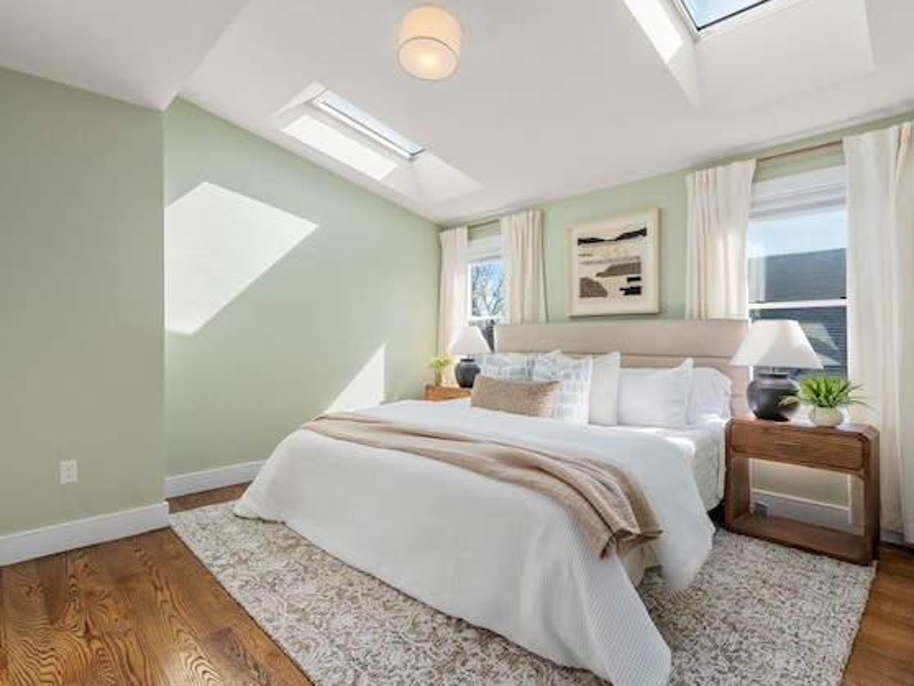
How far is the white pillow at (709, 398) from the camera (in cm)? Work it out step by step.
Edge pixels: (701, 366), (701, 422)
True size ≈ 35.8 cm
Apparent size = 422 - 366 = 56 px
Focal length ≈ 470 px
Distance = focal length · true size / apparent size = 470 · 35.8 / 56 = 300.5 cm
